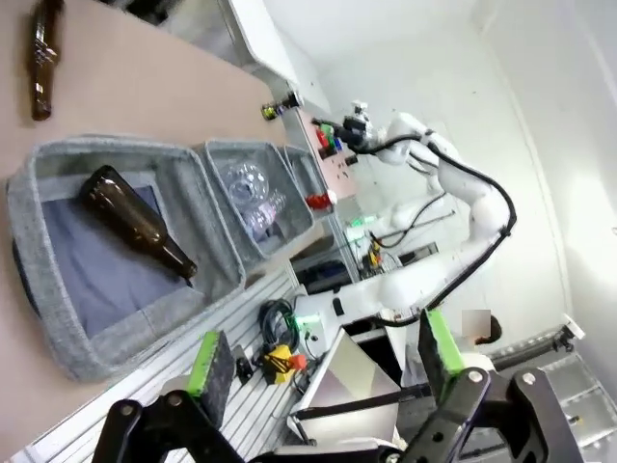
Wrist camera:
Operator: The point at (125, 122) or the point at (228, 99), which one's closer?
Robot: the point at (125, 122)
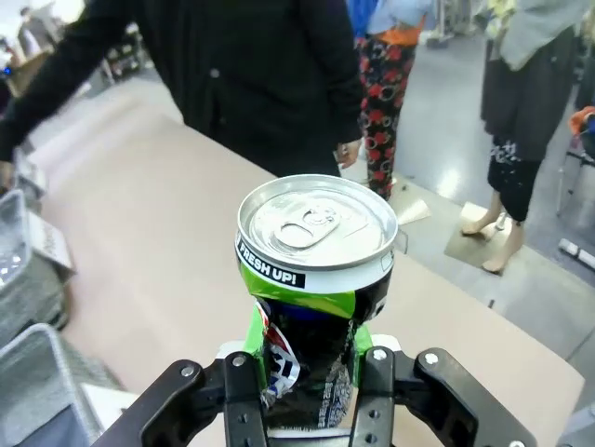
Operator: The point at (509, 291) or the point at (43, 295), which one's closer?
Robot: the point at (43, 295)
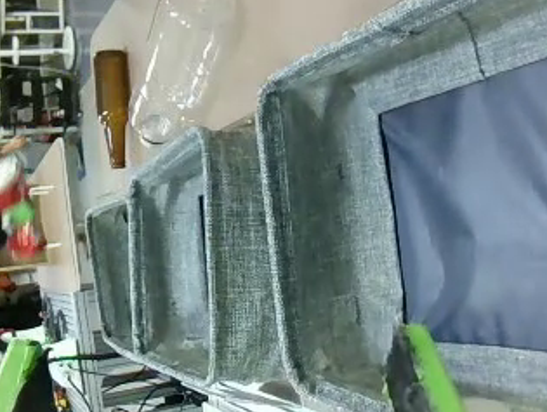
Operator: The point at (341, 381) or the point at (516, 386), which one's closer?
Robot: the point at (516, 386)
